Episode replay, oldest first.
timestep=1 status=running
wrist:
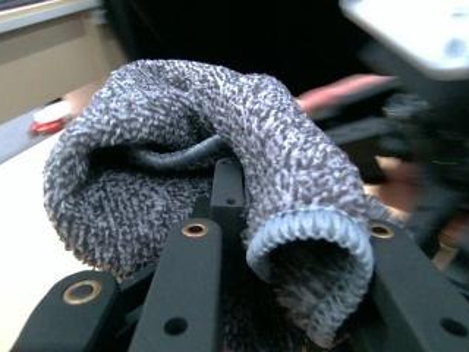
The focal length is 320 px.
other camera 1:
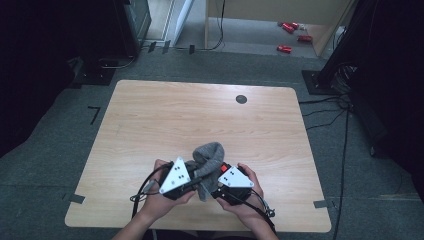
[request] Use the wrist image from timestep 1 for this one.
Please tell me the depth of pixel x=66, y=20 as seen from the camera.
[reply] 156.2 cm
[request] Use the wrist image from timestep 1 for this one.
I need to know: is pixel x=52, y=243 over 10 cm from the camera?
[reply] yes
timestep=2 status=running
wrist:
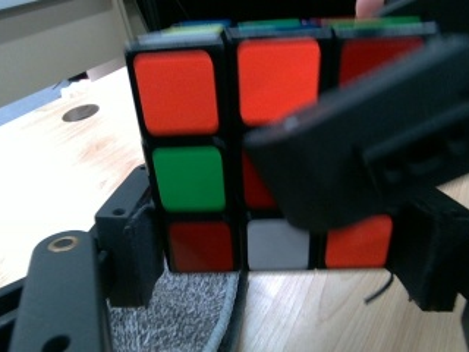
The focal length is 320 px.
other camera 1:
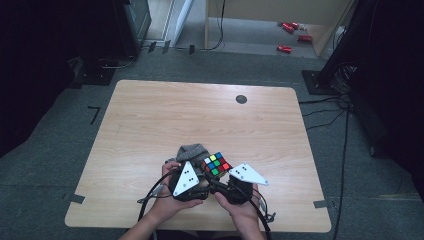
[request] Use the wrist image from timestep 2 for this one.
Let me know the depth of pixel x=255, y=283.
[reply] 19.6 cm
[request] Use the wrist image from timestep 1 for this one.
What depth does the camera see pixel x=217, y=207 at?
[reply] 8.2 cm
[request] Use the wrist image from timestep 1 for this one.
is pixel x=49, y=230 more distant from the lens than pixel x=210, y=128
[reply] yes
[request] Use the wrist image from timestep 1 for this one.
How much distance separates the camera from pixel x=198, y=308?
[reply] 5.3 cm
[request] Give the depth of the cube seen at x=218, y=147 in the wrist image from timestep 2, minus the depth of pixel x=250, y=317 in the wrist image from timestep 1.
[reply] -2.5 cm
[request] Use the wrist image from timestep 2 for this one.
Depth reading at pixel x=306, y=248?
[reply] 7.1 cm
